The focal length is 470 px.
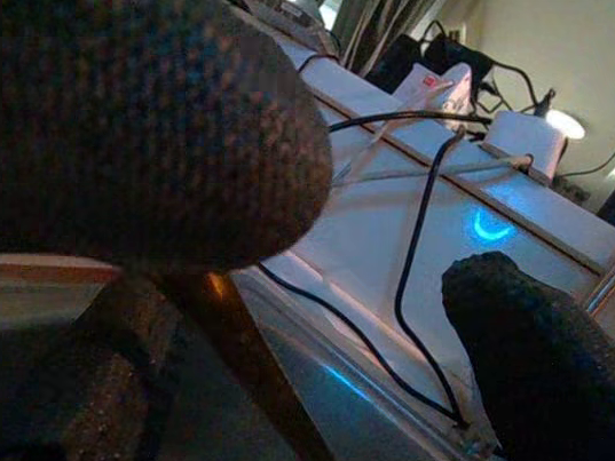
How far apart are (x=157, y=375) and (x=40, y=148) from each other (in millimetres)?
44

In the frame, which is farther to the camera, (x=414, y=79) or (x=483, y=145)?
(x=414, y=79)

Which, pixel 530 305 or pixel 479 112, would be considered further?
pixel 479 112

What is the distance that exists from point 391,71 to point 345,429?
0.41 m

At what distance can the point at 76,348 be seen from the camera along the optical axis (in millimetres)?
62

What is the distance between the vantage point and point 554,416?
0.218ft

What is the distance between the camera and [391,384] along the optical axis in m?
0.43

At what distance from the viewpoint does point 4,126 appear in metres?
0.04

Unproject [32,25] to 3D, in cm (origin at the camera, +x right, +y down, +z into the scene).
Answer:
(-1.9, -1.4, 3.1)

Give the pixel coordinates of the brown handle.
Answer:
[244, 364]

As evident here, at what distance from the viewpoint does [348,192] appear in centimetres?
49.4

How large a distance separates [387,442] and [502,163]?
259 mm

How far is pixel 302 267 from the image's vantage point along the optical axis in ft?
1.65

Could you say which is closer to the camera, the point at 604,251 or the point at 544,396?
the point at 544,396

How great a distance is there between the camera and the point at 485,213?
0.46 m

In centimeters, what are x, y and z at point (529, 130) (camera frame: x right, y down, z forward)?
(20.0, -9.0, 42.0)

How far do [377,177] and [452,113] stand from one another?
98mm

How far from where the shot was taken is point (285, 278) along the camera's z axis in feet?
1.63
